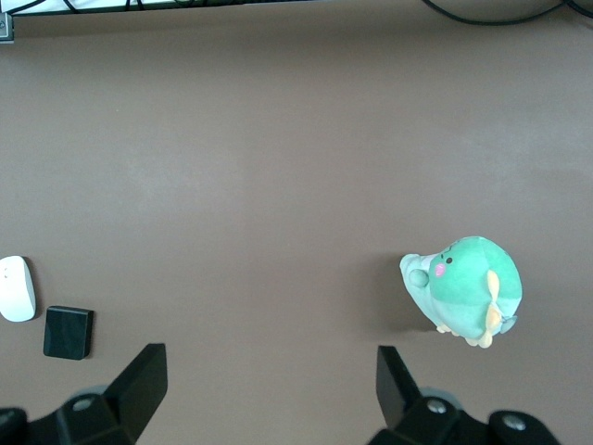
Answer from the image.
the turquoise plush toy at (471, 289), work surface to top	0.189m
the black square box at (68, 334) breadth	0.078m
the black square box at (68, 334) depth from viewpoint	0.604m
